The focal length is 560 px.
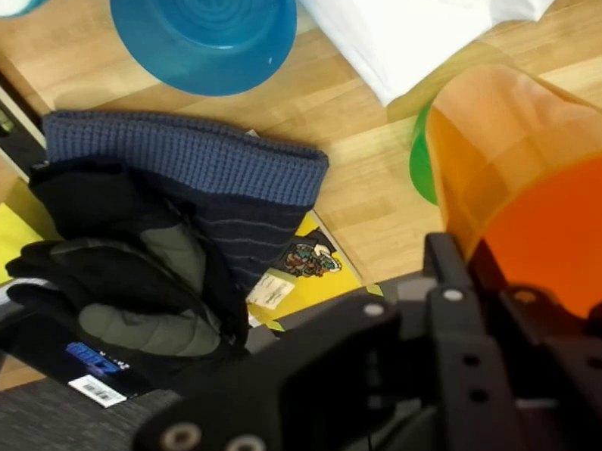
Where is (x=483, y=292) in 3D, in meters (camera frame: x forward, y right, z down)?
(0.133, 0.045, 0.016)

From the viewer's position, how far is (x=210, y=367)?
56.0 centimetres

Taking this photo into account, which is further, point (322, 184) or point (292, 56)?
point (322, 184)

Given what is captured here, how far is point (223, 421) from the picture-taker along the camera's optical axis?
0.290 feet

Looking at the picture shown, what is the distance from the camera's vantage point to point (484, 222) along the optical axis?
0.145 metres

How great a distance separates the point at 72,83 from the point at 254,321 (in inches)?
11.97

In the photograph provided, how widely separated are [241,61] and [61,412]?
252.8cm

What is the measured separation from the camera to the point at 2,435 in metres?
2.657

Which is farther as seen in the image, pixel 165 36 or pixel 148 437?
pixel 165 36

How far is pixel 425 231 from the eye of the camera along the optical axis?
0.566 metres

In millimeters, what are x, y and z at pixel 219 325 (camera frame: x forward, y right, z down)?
(541, -76, 94)

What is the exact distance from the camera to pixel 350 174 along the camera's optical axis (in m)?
0.514

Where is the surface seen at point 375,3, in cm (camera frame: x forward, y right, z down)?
(40.2, 5.5, -16.4)

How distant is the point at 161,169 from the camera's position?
46.8 centimetres

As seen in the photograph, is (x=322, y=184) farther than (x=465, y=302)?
Yes

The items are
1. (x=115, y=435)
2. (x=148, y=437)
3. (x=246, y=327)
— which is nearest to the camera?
(x=148, y=437)

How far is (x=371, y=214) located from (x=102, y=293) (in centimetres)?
25.4

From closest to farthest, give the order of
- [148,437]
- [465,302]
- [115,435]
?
[148,437] < [465,302] < [115,435]

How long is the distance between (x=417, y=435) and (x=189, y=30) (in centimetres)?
38.8

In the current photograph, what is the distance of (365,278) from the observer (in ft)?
2.003

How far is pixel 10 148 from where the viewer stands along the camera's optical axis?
1.566 ft

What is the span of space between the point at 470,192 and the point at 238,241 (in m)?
0.373

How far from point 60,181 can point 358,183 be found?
0.248 meters
